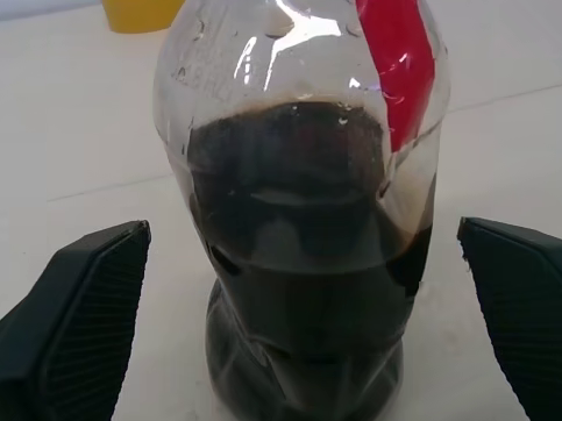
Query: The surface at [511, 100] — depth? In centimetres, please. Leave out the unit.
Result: 28.8
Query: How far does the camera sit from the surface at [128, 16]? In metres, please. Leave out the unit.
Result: 0.466
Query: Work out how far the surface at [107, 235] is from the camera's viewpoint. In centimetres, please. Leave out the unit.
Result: 8.7
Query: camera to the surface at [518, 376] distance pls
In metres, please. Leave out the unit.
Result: 0.082
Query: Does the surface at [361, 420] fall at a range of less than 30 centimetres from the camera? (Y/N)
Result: Y
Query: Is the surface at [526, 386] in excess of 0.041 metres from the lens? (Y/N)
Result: Y
